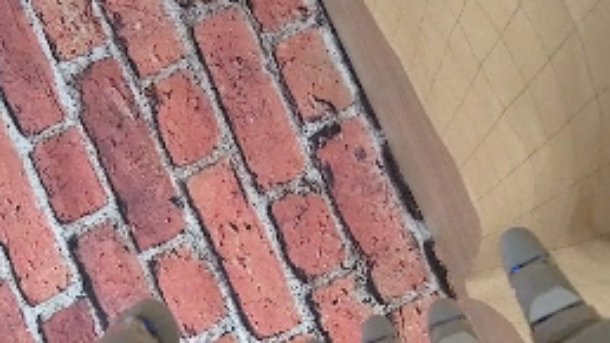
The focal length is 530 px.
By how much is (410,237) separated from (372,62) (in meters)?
0.168

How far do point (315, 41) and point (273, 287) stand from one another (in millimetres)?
241

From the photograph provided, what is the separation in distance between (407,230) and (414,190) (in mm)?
42

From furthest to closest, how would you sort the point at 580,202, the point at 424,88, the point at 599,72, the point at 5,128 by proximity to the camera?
the point at 5,128, the point at 424,88, the point at 580,202, the point at 599,72

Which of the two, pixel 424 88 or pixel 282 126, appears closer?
pixel 424 88

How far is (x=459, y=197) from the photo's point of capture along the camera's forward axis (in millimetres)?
407

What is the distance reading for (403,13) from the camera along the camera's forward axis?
362mm

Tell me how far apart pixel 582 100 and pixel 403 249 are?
35.6 cm

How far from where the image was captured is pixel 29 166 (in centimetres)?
57.1

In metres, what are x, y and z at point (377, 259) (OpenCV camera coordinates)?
(0.075, 0.086, 0.546)

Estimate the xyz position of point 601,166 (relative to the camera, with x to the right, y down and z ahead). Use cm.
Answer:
(11.0, 0.0, 19.9)

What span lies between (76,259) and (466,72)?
0.438 meters

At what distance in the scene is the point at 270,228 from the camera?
55.4 cm

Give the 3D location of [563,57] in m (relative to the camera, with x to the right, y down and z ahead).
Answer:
(0.098, -0.038, 0.212)

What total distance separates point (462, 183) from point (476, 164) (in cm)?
4.9

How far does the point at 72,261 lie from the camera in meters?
0.554

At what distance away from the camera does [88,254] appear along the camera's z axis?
1.817 feet

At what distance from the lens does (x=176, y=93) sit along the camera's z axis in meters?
0.577

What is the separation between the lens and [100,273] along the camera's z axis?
1.806 feet

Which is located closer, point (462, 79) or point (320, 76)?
point (462, 79)

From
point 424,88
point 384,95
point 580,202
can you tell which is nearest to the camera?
point 580,202

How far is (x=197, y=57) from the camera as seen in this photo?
1.917ft

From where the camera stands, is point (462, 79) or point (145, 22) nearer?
point (462, 79)
